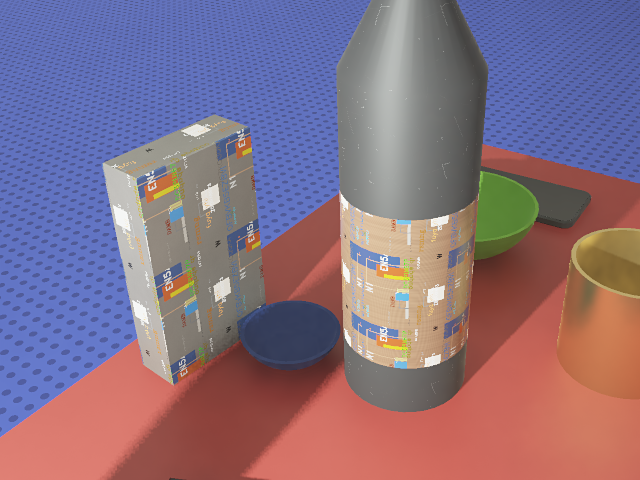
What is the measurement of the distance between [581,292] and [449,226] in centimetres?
12.5

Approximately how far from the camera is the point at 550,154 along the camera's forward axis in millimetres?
2752

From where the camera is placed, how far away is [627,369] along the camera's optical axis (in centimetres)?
54.2

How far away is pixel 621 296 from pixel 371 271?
16.4cm

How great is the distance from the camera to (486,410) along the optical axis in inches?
21.73

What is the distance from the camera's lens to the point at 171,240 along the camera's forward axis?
532 mm

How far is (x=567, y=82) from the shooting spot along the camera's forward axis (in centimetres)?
329.2

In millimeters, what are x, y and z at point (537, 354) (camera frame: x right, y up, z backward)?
(163, -86, -599)

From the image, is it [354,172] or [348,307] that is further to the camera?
[348,307]

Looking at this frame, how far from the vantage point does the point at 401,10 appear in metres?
0.426

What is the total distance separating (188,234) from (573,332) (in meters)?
0.276

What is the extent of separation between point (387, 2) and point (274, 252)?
0.339 metres

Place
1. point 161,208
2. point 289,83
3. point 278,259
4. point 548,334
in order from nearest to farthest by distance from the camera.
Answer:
point 161,208, point 548,334, point 278,259, point 289,83

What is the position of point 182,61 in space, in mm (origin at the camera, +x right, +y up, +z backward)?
(-632, 820, -3678)

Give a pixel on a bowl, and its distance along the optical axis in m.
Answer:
(290,334), 0.623 m

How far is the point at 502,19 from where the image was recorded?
13.192ft

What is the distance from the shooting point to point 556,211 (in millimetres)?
756

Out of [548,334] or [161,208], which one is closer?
[161,208]
